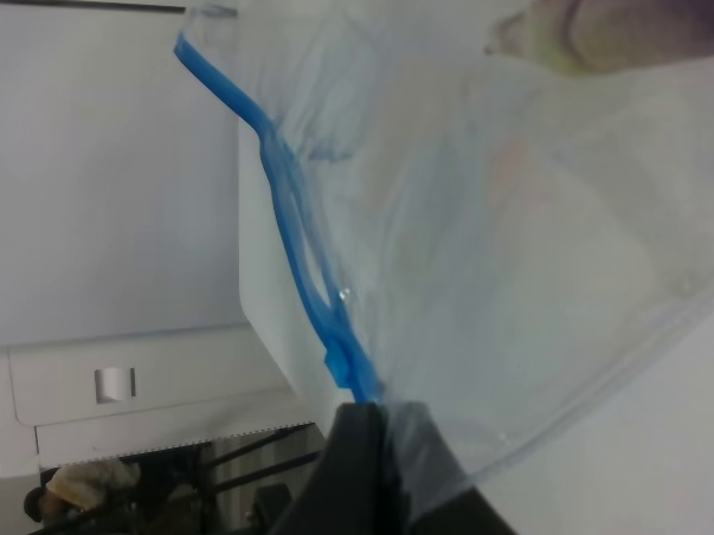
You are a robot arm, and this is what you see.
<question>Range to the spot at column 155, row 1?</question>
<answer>That's 0.775 meters.</answer>
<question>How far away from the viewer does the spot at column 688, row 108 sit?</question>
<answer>The spot at column 688, row 108 sits about 0.245 meters away.</answer>
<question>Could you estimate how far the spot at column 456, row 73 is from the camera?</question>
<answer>I'd say 0.368 meters.</answer>
